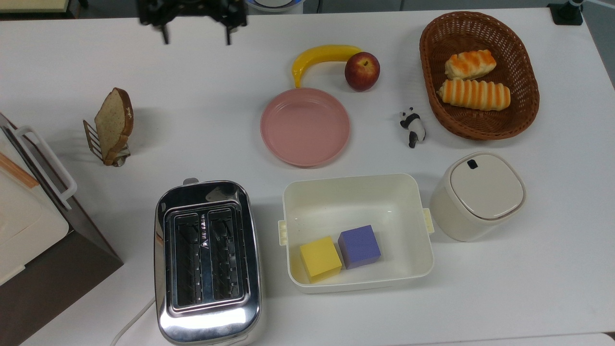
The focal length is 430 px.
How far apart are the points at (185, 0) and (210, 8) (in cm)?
5.1
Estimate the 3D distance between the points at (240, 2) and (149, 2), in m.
0.121
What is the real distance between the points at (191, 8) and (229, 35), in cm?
7.3
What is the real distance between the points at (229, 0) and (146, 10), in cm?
11.4
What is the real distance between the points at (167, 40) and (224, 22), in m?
0.096
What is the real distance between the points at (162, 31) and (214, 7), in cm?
9.2
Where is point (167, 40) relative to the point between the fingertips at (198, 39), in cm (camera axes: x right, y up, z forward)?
-4.1, -0.8, -1.9
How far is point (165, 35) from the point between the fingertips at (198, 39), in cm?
5.1
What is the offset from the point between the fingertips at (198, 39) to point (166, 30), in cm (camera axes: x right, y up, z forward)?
-3.9, 0.2, -3.4
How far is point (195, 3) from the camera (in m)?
0.582
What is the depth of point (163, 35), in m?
0.634
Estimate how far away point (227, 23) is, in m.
0.620
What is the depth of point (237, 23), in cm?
63.0
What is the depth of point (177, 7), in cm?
57.4
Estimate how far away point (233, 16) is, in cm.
62.6
